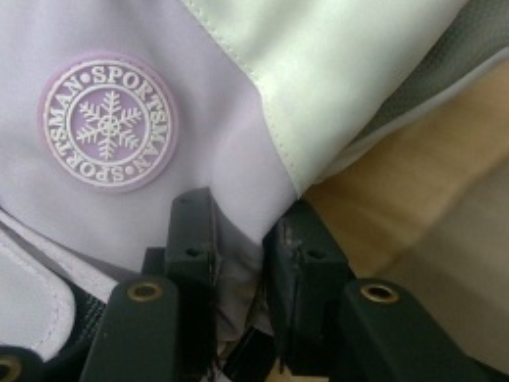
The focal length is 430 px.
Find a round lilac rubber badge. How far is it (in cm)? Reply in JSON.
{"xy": [108, 122], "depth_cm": 9.3}
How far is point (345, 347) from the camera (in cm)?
7.3
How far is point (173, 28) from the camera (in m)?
0.09
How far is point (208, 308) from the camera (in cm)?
7.7
